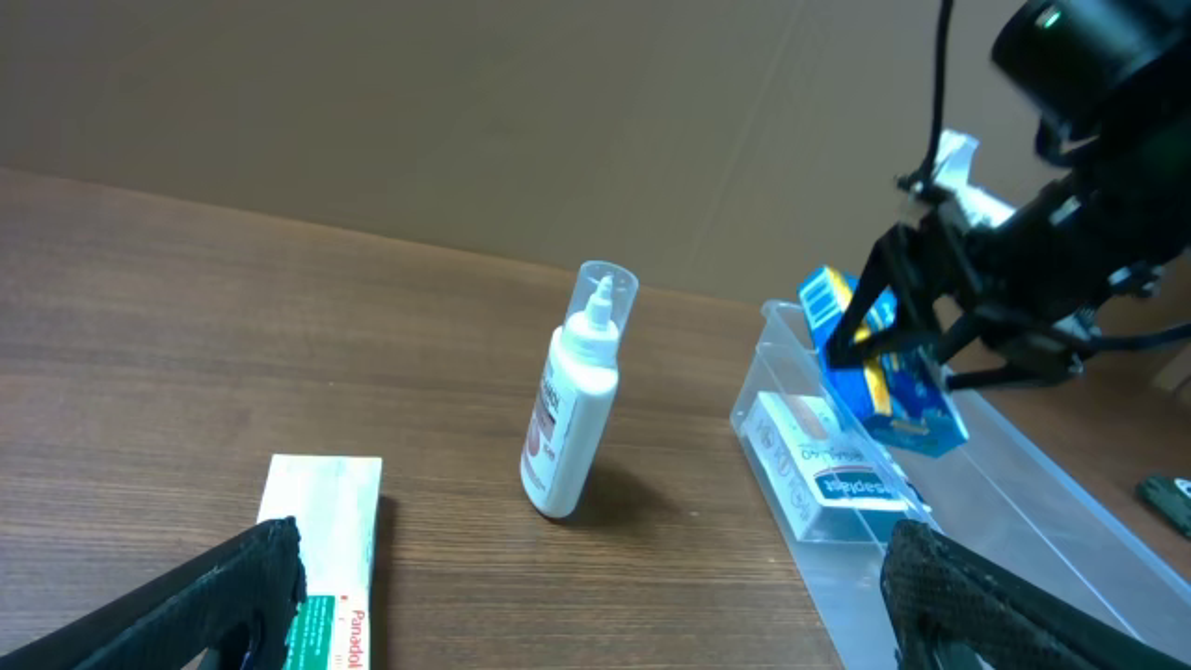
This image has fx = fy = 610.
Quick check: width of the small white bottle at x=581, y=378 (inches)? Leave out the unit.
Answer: 1.5
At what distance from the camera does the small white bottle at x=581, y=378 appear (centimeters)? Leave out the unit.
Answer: 28.8
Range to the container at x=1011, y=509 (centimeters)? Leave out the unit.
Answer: 35.4
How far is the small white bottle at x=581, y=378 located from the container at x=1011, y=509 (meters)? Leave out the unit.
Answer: 0.274
